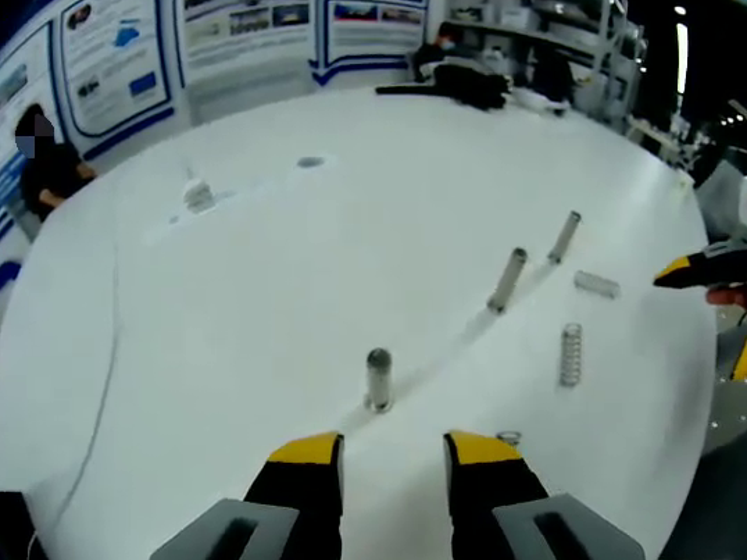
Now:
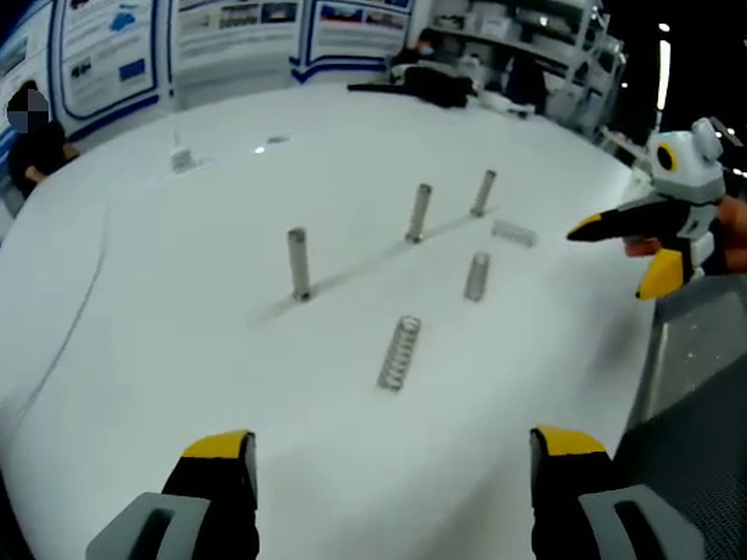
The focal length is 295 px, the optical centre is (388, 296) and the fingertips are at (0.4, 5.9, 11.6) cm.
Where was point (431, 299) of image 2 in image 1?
[525, 392]
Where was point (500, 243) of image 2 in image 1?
[585, 298]
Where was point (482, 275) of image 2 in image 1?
[575, 351]
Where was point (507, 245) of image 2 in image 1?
[592, 299]
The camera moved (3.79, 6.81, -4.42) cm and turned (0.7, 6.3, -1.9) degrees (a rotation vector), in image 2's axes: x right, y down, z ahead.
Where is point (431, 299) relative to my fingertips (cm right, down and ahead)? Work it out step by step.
In image 1: (525, 392)
Lens distortion: too large to triangulate
Estimated depth: about 23.2 cm
Right of the camera = (x - centre x) * depth / focal length = (431 - 388) * 23.2 / 295 = 3.4 cm
Down from the camera = (y - centre y) * depth / focal length = (299 - 296) * 23.2 / 295 = 0.2 cm
Offset = (right, down, depth) - fingertips = (3.4, 0.2, 23.2) - (0.4, 5.9, 11.6) = (3.0, -5.7, 11.6) cm
Between the fingers? no
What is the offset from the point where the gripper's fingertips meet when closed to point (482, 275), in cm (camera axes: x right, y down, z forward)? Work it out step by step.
In image 1: (575, 351)
Lens distortion: too large to triangulate
Estimated depth: about 25.2 cm
Right of the camera: about 8.4 cm
Down from the camera: about -1.9 cm
Offset = (right, down, depth) - fingertips = (8.4, -1.9, 25.2) - (0.4, 5.9, 11.6) = (8.0, -7.8, 13.6) cm
Between the fingers? no
